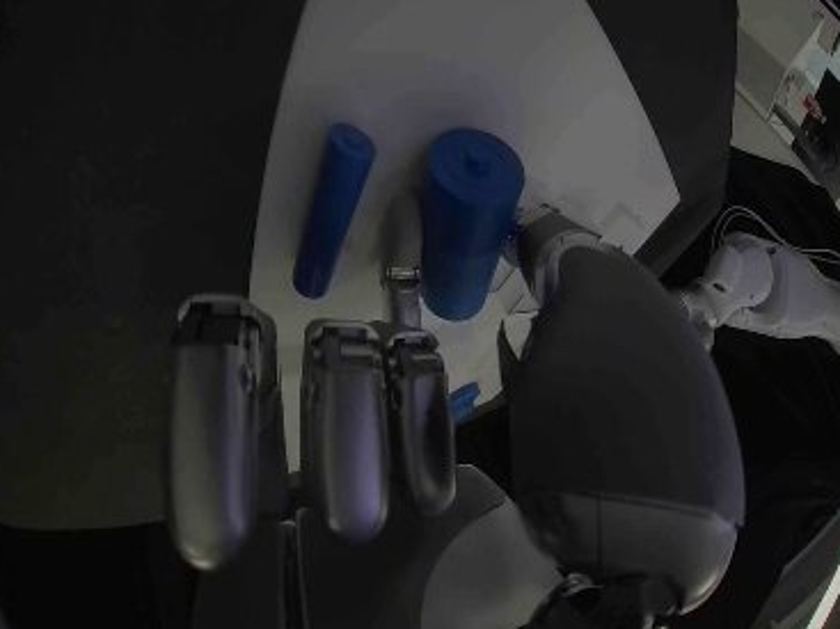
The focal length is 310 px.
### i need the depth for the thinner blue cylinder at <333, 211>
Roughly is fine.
Close to 8 cm.

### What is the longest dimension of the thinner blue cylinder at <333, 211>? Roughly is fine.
5 cm or so.

